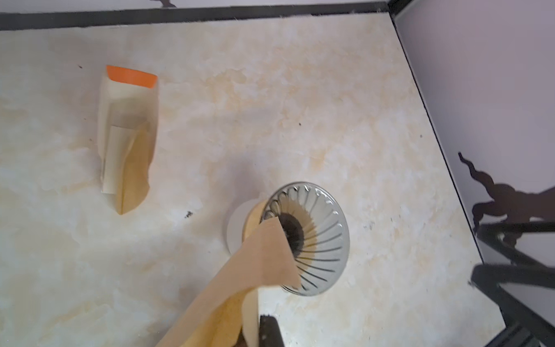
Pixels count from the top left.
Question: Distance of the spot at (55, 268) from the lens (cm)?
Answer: 31.3 cm

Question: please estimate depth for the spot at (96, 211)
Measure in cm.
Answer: 34.5 cm

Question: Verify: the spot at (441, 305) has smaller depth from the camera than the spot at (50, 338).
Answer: no

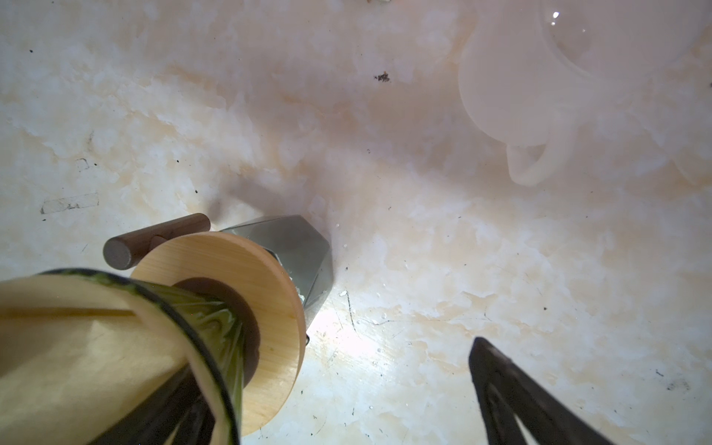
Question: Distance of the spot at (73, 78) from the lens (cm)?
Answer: 24.7 cm

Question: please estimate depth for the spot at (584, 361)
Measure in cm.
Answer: 20.7 cm

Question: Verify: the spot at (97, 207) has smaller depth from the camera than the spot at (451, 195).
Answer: no

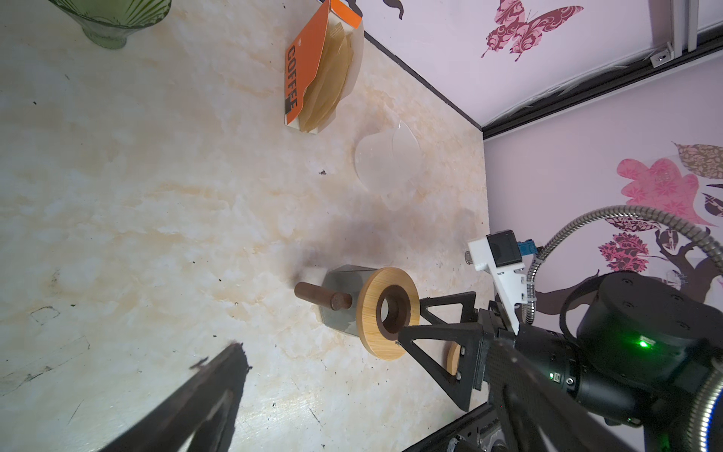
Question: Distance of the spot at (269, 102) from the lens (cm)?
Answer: 35.4 cm

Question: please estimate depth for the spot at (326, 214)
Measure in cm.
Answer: 39.1 cm

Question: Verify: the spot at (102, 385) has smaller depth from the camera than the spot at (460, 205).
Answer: yes

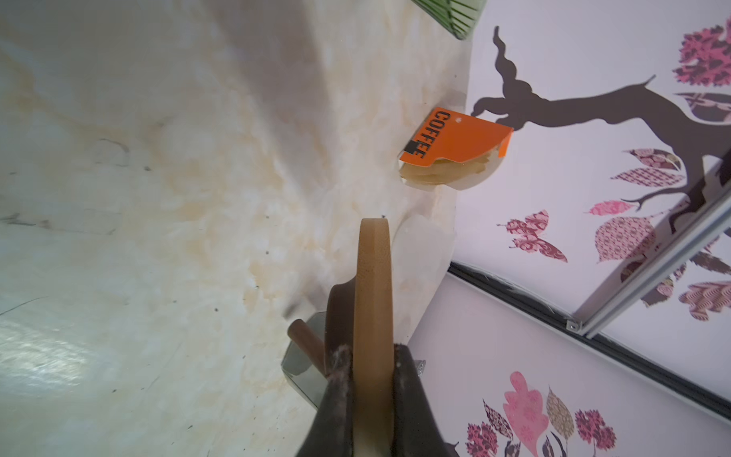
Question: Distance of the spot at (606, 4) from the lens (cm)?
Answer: 34.5 cm

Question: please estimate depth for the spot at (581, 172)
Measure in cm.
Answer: 52.9 cm

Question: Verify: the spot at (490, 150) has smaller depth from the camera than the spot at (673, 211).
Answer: yes

